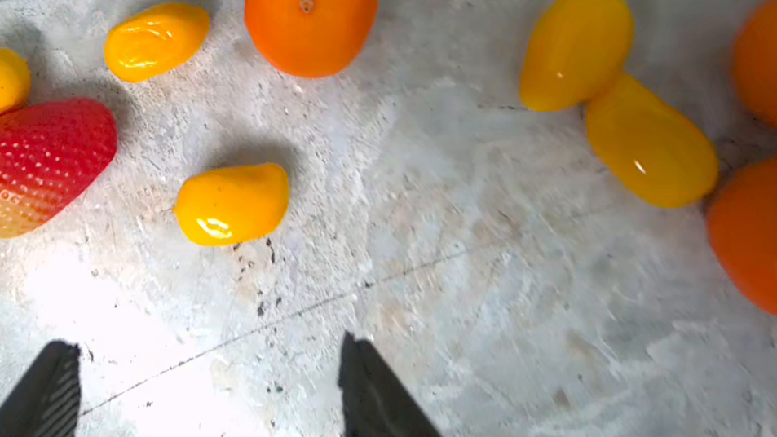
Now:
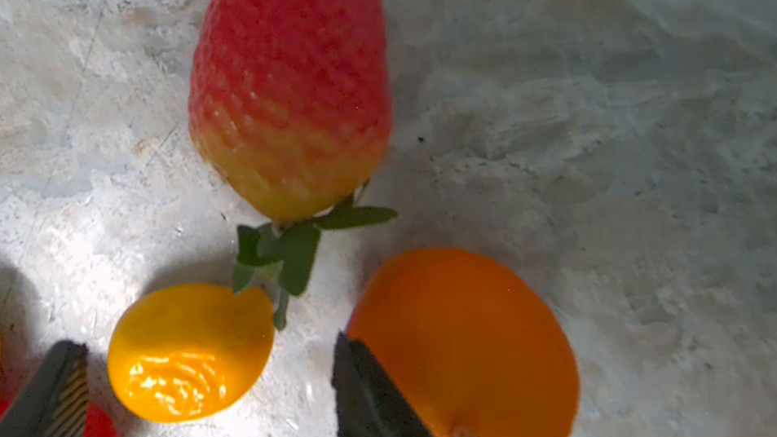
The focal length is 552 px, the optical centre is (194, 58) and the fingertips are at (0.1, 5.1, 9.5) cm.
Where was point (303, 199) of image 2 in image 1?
out of view
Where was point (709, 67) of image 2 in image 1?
out of view
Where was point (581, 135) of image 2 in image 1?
out of view
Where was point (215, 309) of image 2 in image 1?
[169, 3]
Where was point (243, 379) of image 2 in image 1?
[190, 41]
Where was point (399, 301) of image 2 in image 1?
out of view
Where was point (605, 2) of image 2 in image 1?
out of view
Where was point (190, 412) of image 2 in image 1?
[157, 64]
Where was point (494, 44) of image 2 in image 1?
out of view
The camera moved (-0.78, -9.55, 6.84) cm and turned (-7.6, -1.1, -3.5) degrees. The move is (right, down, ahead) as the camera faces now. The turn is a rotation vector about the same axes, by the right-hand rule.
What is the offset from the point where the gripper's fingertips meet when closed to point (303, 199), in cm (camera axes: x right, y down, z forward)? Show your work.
Same point in image 1: out of view, so can't triangulate
Depth ≈ 10.2 cm
Right of the camera ≈ 2.0 cm
Down from the camera ≈ 2.4 cm
Offset = (right, down, depth) - fingertips = (2.0, 2.4, 10.2) - (0.1, 5.1, 9.5) = (1.9, -2.7, 0.7) cm
Between the fingers? no
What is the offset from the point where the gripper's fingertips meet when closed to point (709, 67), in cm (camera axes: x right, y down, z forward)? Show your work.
Same point in image 1: out of view, so can't triangulate
Depth ≈ 11.1 cm
Right of the camera = (x - centre x) · depth / focal length = (709 - 194) · 11.1 / 552 = 10.4 cm
Down from the camera = (y - centre y) · depth / focal length = (67 - 58) · 11.1 / 552 = 0.2 cm
Offset = (right, down, depth) - fingertips = (10.4, 0.2, 11.1) - (0.1, 5.1, 9.5) = (10.3, -4.9, 1.6) cm
Between the fingers? no
